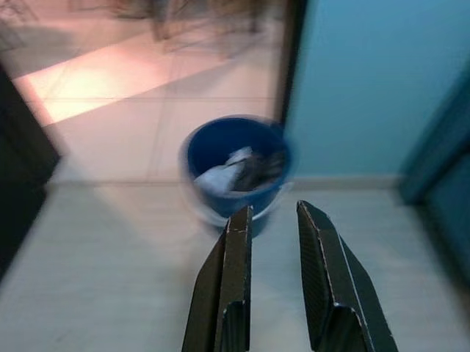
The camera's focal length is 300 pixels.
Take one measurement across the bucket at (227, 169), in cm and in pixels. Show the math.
True size: about 26.6 cm
Endpoints: (186, 175), (291, 160)
Apparent size = sqrt((291 - 186)^2 + (175 - 160)^2) = 106 px
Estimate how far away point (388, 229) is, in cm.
92.4
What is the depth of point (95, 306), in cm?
79.2
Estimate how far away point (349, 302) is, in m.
0.07
